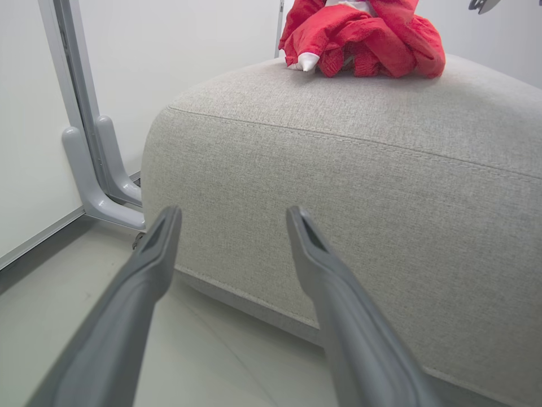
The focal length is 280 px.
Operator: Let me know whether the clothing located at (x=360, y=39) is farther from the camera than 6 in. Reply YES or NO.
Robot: YES
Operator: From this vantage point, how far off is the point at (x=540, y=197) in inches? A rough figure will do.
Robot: 8
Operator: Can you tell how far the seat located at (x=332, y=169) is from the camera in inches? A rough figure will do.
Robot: 10
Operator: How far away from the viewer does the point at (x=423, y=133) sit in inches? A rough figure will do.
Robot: 10
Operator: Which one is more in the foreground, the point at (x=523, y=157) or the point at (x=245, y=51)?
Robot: point at (x=523, y=157)
